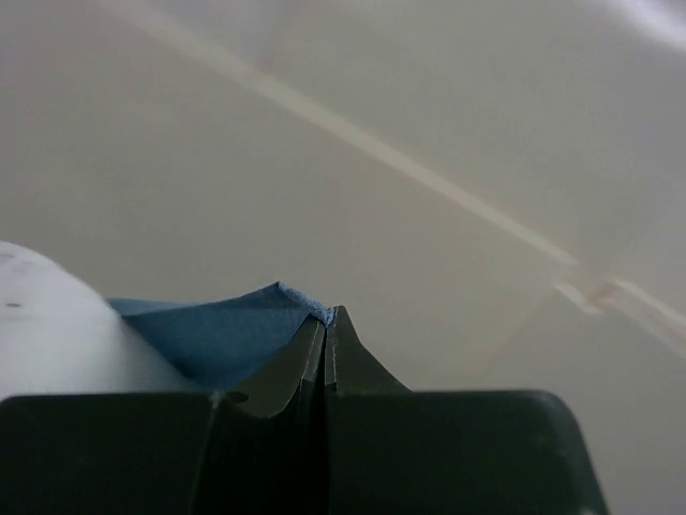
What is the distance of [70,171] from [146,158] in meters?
0.071

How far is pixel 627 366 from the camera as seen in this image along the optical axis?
0.578m

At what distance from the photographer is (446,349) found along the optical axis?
0.675 meters

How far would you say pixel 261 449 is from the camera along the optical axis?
0.048m

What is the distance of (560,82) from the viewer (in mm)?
474

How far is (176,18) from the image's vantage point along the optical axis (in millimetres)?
371

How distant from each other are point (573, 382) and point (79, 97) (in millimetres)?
703

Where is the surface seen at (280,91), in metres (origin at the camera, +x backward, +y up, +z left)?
(-0.424, 0.166, 0.066)

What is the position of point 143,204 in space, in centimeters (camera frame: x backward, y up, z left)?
(-44.2, 5.6, 21.2)

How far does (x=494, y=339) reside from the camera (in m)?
0.684

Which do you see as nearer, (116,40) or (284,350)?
(284,350)

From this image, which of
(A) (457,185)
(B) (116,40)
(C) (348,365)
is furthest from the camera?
(A) (457,185)

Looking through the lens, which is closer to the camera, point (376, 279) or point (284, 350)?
point (284, 350)

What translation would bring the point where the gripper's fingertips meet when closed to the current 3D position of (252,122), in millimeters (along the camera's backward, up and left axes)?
(-281, 156, 90)

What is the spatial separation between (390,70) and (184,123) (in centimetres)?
21.6

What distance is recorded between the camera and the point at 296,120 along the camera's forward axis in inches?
17.36

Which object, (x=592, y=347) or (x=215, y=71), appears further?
(x=592, y=347)

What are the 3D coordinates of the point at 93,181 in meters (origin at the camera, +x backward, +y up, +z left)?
(-0.418, 0.075, 0.250)

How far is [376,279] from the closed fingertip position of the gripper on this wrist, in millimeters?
427

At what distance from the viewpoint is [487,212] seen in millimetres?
551

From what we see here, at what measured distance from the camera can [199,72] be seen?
396 mm

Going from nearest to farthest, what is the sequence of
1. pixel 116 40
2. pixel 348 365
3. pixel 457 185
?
1. pixel 348 365
2. pixel 116 40
3. pixel 457 185

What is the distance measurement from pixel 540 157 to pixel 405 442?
0.558 metres

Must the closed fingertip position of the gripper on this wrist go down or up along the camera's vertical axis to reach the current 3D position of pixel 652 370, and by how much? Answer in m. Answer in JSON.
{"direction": "down", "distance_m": 0.129}

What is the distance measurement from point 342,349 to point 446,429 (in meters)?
0.070

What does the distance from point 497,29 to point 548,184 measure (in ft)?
0.660

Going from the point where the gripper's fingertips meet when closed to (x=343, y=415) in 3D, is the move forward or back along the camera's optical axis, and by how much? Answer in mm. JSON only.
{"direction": "back", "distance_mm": 116}
